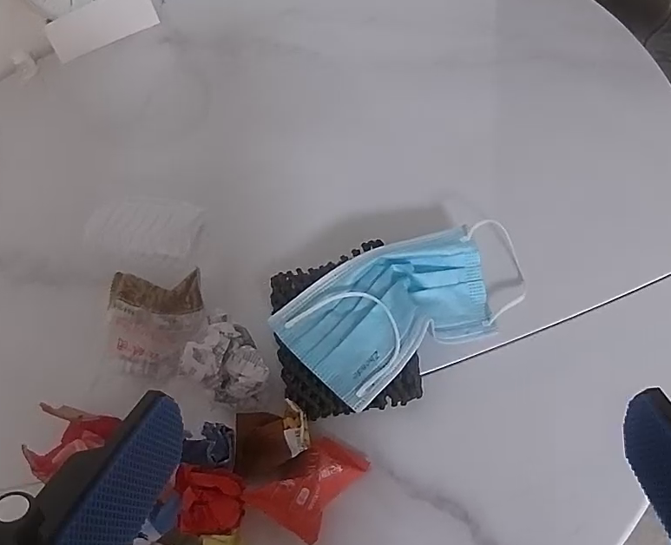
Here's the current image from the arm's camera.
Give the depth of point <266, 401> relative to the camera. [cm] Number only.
38.1
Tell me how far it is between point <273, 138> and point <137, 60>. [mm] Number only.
340
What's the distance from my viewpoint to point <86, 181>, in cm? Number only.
57.2
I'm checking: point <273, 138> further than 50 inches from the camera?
no
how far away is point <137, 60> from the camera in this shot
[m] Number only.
0.717
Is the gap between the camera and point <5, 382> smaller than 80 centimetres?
yes
